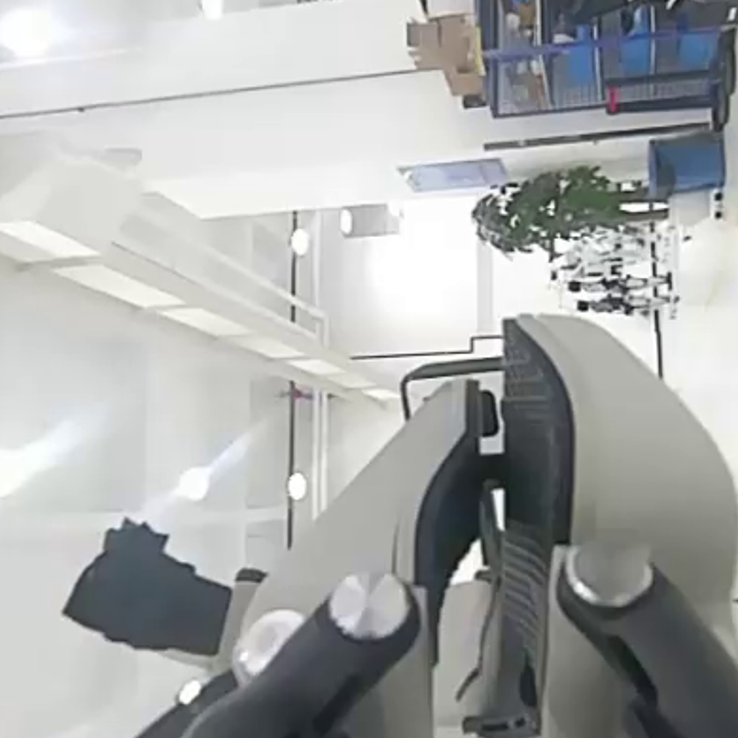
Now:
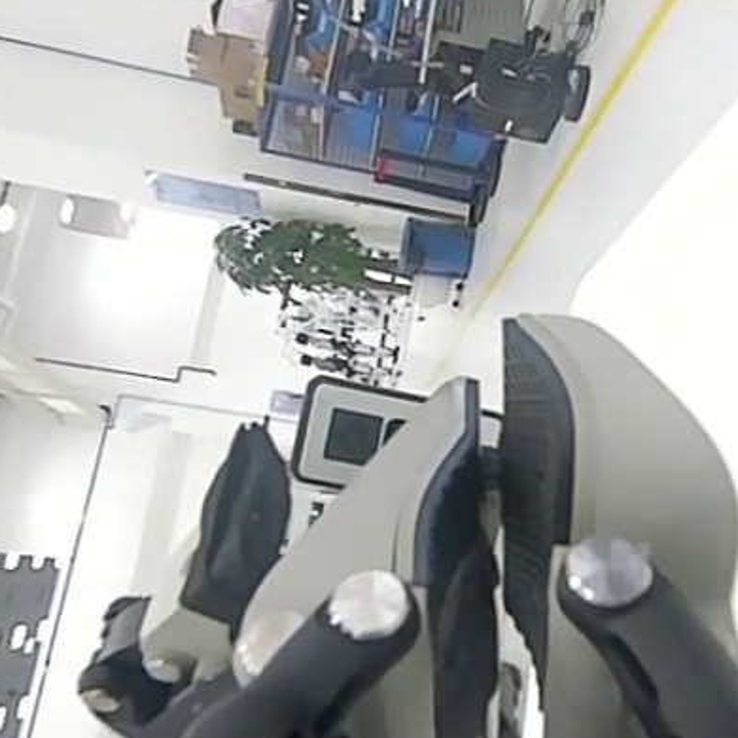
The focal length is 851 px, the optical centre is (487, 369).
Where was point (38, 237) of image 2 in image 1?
[329, 251]
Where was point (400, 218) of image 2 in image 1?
[642, 143]
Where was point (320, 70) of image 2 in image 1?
[531, 21]
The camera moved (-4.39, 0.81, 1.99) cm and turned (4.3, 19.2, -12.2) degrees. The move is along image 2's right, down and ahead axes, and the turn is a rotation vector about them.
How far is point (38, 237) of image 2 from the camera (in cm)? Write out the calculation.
Same point in image 1: (329, 251)
Lens distortion: small
Without the rotation = (329, 251) rotated by (-4.3, -19.2, 12.2) degrees = (34, 238)
Parallax in x = 34 - 38 = -4 px, too small to triangulate
Depth ≈ 840.1 cm
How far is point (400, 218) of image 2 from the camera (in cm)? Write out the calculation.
Same point in image 1: (642, 143)
Lens distortion: small
Without the rotation = (642, 143) rotated by (-4.3, -19.2, 12.2) degrees = (392, 219)
Parallax in x = 392 - 400 = -8 px, too small to triangulate
Depth ≈ 632.2 cm
